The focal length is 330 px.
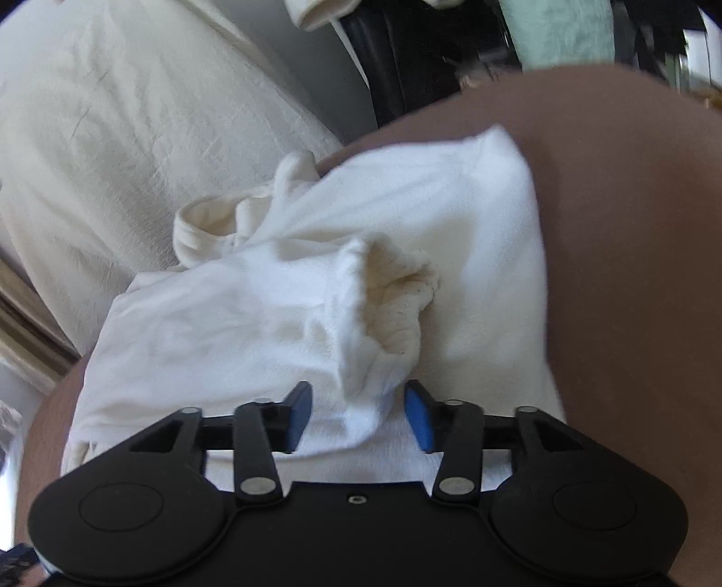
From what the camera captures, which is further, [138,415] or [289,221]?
[289,221]

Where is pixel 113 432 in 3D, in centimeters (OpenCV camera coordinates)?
(-21.1, 10.9, 22.4)

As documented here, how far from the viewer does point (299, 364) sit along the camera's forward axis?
202mm

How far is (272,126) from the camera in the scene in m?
0.552

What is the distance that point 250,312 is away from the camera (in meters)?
0.255

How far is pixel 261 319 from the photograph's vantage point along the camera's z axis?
0.243 m

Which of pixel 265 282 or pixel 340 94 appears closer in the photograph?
pixel 265 282

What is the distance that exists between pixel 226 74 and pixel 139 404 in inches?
22.53

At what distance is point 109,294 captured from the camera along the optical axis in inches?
25.21

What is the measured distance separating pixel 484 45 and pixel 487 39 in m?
0.018

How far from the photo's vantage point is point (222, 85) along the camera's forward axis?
0.488 meters

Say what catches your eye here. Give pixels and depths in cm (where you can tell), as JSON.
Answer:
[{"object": "dark chair", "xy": [406, 54], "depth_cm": 56.1}, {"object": "mint-green cloth", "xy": [560, 32]}, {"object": "sweatshirt", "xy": [225, 325], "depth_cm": 25.8}, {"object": "yellowed cuff", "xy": [392, 289]}]

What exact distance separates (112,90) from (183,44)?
167 mm

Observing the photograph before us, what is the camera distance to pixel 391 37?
1.705ft

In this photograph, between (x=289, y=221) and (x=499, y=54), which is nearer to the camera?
(x=289, y=221)

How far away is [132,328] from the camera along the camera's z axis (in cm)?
32.5

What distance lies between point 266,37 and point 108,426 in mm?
775

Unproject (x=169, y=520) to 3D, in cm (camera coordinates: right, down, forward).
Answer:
(-3.1, 3.5, 4.2)
